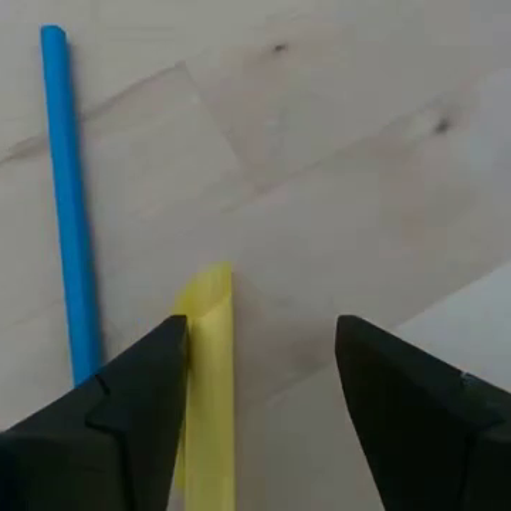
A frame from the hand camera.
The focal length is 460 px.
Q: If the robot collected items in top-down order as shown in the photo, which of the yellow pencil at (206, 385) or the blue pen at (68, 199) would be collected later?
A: the yellow pencil
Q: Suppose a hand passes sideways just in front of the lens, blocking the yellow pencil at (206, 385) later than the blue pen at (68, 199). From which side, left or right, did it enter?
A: left
